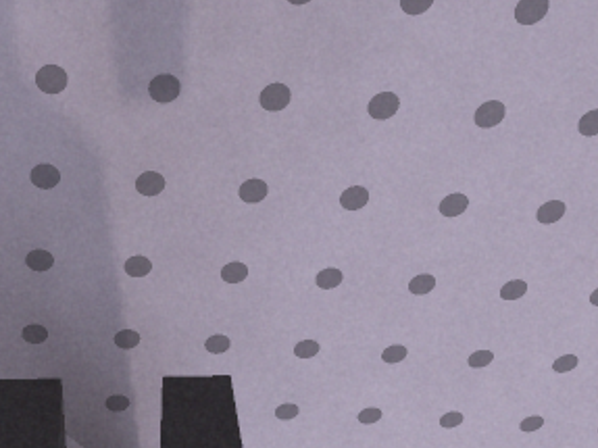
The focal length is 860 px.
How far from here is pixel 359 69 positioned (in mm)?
119

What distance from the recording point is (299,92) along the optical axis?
11.9cm

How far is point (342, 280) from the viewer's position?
140 millimetres

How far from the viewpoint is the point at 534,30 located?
0.122 meters

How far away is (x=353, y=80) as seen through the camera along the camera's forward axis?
0.394 ft

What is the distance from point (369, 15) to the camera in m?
0.115

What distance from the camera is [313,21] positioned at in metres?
0.114

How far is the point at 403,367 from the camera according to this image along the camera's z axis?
15.4 centimetres
